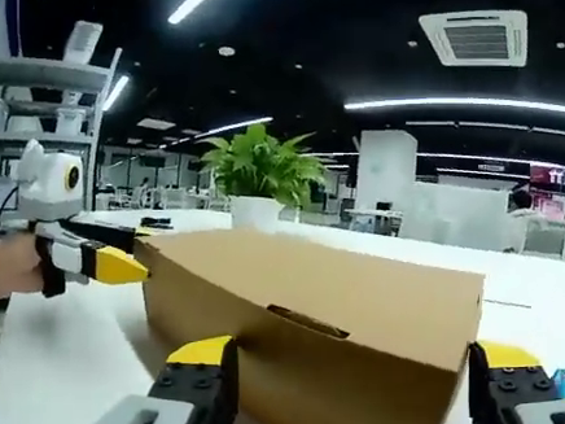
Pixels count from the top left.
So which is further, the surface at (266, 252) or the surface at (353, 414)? The surface at (266, 252)
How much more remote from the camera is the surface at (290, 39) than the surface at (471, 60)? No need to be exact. Approximately 0.67 meters
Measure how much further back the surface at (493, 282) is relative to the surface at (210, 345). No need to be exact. Approximately 0.32 meters
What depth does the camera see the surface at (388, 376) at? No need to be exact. Approximately 0.07 meters
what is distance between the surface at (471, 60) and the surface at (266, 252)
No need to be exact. Approximately 3.04 meters
